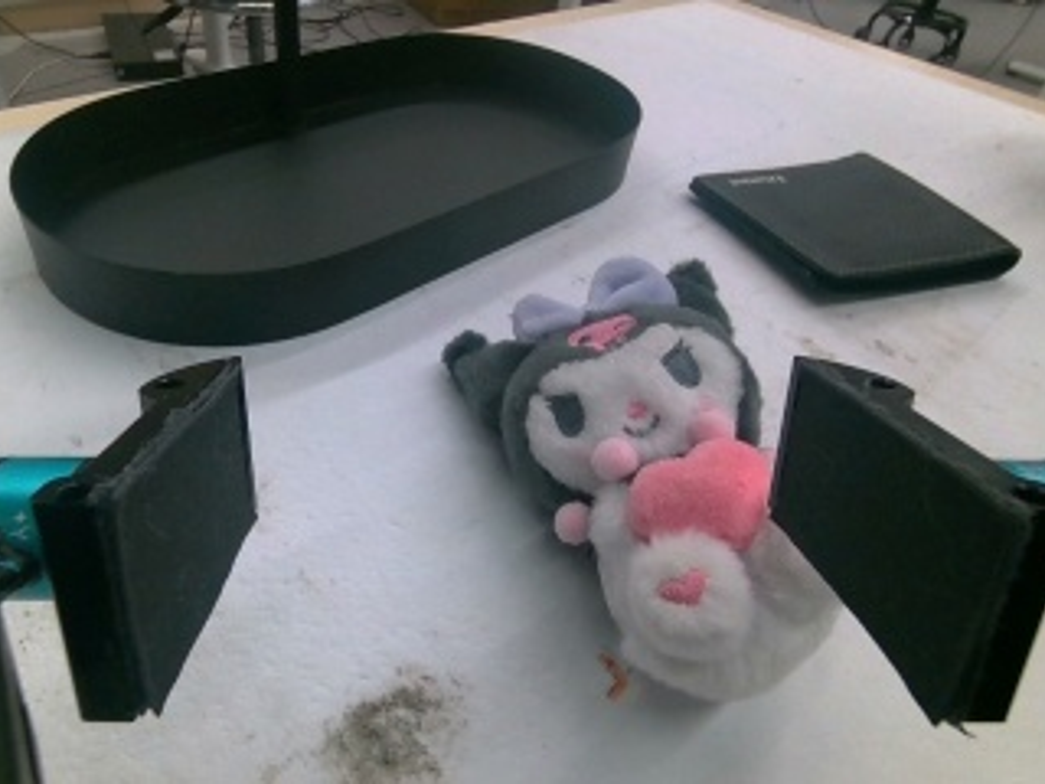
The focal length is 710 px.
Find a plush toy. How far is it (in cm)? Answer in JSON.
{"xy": [648, 491], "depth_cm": 14.9}
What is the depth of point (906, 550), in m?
0.08
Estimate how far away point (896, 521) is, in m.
0.08
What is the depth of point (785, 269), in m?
0.31
